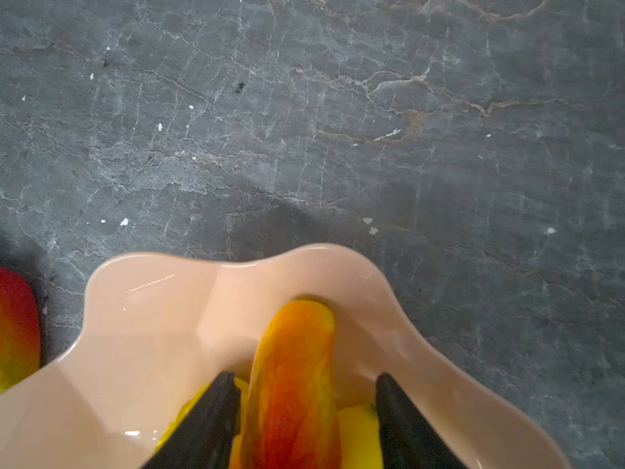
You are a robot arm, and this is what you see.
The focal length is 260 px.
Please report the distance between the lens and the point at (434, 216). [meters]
0.171 m.
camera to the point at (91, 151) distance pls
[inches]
The point at (91, 151) sits about 7.6 in away.
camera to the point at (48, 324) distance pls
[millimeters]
179 mm or so.
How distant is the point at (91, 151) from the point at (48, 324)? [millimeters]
I get 118 mm.
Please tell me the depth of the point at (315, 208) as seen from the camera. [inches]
The depth is 6.9 in.
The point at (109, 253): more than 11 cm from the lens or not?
yes
